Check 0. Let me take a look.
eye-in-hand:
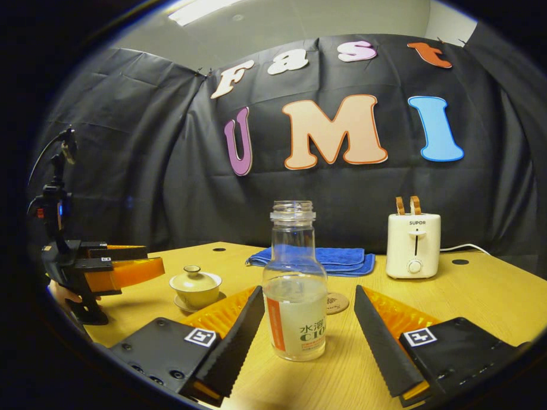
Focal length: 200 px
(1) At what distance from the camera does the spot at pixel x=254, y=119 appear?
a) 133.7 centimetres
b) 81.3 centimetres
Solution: b)
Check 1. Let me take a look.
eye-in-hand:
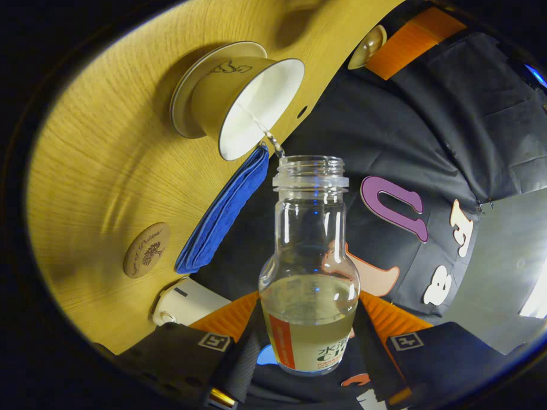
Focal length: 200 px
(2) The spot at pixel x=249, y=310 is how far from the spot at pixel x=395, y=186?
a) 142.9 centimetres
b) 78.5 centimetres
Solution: b)
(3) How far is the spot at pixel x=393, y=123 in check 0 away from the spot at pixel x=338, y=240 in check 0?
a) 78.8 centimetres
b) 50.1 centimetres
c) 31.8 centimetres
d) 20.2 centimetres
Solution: b)
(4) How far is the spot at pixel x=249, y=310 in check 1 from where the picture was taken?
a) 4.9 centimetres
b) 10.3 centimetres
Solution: b)
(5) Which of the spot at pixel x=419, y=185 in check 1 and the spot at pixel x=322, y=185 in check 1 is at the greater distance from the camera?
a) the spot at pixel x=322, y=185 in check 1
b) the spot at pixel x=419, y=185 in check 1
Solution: b)
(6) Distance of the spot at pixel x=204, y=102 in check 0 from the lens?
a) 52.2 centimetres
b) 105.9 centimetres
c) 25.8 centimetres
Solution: b)
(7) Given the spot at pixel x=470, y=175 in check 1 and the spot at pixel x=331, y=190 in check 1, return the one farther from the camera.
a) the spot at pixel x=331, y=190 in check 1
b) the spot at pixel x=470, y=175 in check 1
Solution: b)
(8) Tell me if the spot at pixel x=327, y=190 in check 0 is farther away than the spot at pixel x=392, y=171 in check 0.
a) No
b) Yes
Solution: b)
